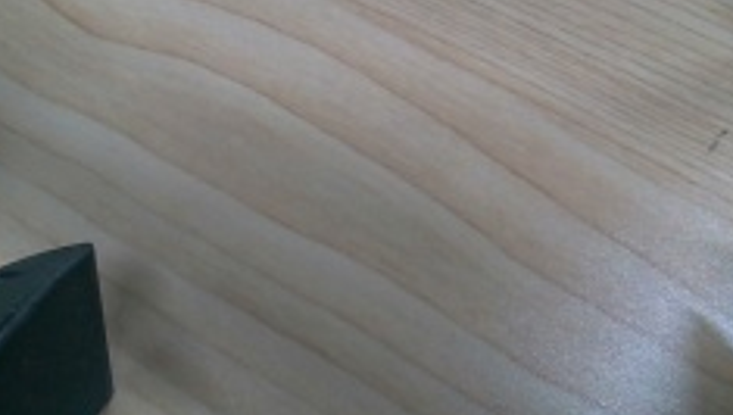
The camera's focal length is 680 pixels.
### what's the real distance point column 238, row 160 to point column 569, row 382
Roughly is fine. Tell me briefly.
0.06 meters or so.

### Please tell me the depth of point column 29, row 204 as seen from the camera. Roughly is fine. Tell me briefly.
Approximately 0.10 meters.

### does the camera sit more than 0.2 meters from point column 238, row 160
(yes/no)
No.

### Next: point column 226, row 310 or point column 185, row 51, which is closer to the camera? Tell me briefly.
Point column 226, row 310, I think.

### Can you tell how far point column 569, row 382 is from the camera? Roughly is fine. Tell me briefly.
Depth: 0.09 meters.

### Can you tell how far point column 644, row 354 is from the camera? Roughly is fine. Answer in a sentence.
It's 0.09 meters away.

